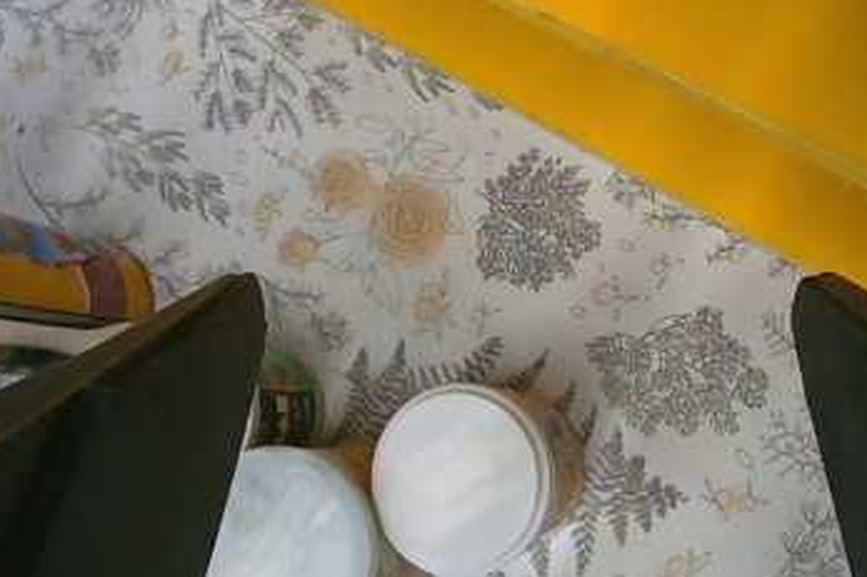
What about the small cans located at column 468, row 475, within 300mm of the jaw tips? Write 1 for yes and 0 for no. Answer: 1
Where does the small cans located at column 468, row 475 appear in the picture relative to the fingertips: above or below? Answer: below
